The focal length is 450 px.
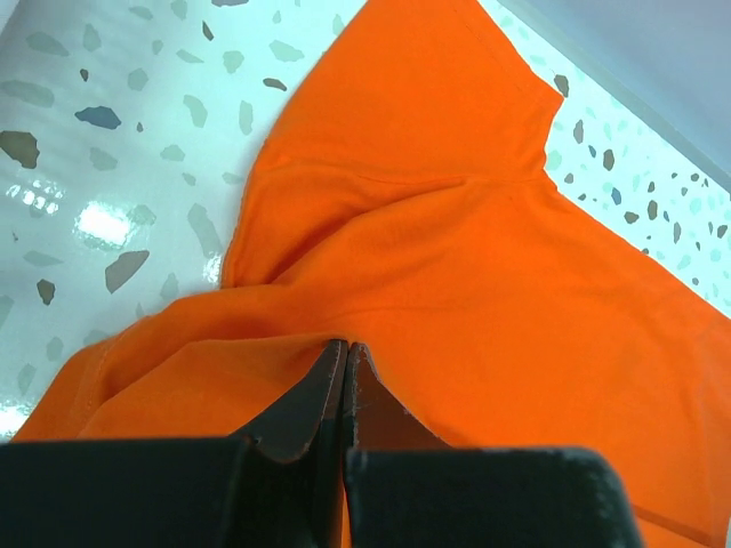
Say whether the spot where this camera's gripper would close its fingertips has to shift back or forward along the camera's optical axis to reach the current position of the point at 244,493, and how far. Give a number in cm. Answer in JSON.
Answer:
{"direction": "back", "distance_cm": 11.2}

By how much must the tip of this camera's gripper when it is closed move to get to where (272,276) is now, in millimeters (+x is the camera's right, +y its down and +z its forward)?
(-49, -25, 104)

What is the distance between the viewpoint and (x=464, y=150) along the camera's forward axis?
316mm

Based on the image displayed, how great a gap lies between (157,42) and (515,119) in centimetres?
24.4

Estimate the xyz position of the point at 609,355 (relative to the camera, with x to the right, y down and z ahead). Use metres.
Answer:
(0.203, 0.067, 0.379)

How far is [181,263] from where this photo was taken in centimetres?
24.3

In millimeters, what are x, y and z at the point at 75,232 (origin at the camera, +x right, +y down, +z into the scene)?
(-150, -23, 223)

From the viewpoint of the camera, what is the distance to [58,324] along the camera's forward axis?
22.0 centimetres

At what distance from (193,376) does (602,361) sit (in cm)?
32.8

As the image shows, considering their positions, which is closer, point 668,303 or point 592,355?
point 592,355

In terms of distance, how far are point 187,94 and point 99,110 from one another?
45 millimetres

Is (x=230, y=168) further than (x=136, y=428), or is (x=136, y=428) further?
(x=230, y=168)

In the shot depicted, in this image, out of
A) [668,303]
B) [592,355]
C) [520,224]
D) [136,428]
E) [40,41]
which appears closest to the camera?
[136,428]

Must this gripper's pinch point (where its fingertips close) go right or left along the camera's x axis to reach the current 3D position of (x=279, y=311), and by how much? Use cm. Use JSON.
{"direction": "left", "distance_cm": 4.2}

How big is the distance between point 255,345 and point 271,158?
0.369ft

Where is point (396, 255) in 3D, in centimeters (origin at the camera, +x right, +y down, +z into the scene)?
(1.5, -1.4, 28.5)

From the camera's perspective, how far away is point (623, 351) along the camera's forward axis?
1.266 feet

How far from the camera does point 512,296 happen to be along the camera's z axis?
0.335m

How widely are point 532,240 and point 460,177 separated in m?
0.080

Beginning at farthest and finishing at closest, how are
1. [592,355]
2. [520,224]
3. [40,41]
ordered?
[592,355], [520,224], [40,41]

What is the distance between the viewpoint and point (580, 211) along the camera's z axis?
357 millimetres

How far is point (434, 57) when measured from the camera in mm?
308

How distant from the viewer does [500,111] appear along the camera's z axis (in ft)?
1.079

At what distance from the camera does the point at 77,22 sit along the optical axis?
0.224m

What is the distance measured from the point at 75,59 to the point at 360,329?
0.690ft

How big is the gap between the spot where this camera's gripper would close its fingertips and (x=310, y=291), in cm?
10.6

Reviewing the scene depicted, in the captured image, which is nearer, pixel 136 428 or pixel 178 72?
pixel 136 428
